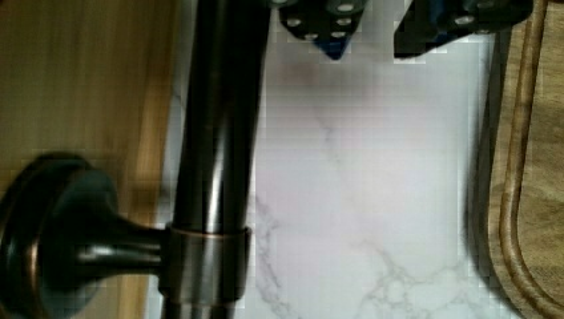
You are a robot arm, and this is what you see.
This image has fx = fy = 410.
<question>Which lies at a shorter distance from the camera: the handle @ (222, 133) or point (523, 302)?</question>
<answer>handle @ (222, 133)</answer>
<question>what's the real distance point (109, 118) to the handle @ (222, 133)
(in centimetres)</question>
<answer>6</answer>
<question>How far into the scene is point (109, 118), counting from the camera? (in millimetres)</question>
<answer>147</answer>
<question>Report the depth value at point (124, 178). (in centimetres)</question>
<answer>16</answer>
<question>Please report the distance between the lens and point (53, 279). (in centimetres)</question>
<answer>11</answer>
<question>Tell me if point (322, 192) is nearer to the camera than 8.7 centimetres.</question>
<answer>No</answer>
